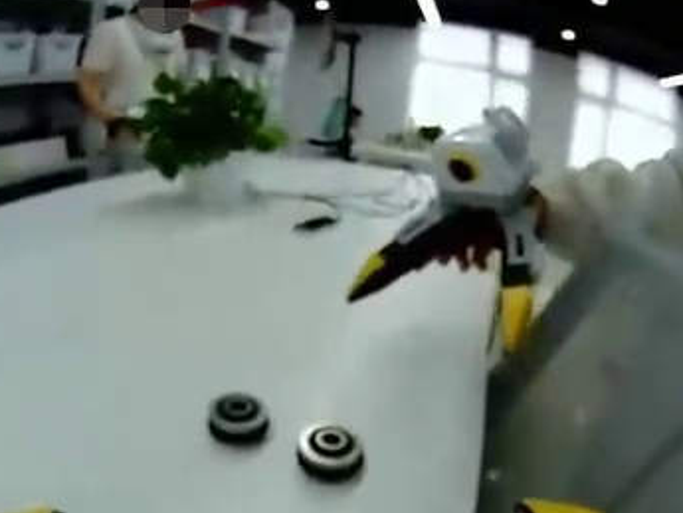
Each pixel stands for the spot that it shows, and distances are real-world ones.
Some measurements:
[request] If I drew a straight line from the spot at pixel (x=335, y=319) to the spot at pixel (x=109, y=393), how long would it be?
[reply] Roughly 25.0 centimetres.
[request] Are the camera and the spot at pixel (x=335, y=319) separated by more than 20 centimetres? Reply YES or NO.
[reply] YES.
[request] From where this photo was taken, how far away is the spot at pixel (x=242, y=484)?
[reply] Roughly 22.9 centimetres.
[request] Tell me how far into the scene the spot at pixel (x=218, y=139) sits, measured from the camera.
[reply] Roughly 83.7 centimetres.
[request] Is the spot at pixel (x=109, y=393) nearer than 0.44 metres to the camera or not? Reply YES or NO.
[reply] YES.
